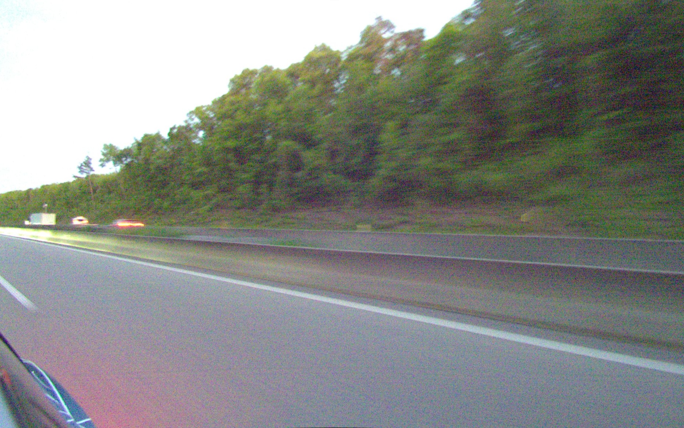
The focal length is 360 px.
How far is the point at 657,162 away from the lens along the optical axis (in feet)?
91.8

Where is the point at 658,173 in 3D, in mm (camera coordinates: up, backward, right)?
(2813, -26050, 23587)

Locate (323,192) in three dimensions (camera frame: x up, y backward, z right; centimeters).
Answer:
(284, -5015, -189)

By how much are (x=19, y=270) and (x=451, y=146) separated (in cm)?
3593

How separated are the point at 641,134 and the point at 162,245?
38.1 meters

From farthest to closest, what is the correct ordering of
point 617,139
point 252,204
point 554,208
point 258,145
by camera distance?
point 258,145
point 252,204
point 617,139
point 554,208

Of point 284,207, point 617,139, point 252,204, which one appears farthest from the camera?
point 252,204

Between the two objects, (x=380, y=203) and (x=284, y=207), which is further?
(x=284, y=207)

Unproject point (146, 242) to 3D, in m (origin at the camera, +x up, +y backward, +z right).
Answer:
(-1.15, -14.05, -7.53)

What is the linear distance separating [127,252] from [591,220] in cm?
2834

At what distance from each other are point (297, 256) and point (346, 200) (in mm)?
33793

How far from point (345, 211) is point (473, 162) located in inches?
608

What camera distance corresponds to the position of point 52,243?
24.1 metres

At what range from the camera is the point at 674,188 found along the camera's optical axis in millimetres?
23685

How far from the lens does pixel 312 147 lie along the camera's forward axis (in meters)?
49.7

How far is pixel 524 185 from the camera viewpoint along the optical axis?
29.1 metres

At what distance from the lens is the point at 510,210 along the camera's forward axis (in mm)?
29213

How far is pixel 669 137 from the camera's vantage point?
27.3 metres

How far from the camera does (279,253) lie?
8569 millimetres

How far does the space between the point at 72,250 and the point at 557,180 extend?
35.5m

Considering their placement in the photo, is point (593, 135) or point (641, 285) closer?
point (641, 285)

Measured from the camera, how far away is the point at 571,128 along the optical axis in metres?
31.6
